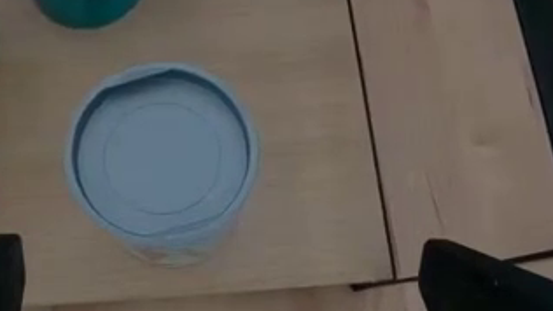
Measured from the camera, is the spot at pixel (93, 154) farther than the spot at pixel (506, 138)? Return a boolean. -> false
For this image, determine the depth of the spot at pixel (322, 243). Reply in plain English. -> From the lens, the spot at pixel (322, 243) is about 0.268 m away.
how far away is the spot at pixel (139, 41) from the camera in this shot
Reply in plain English. -> Along the camera's viewing axis, the spot at pixel (139, 41) is 0.285 m out.
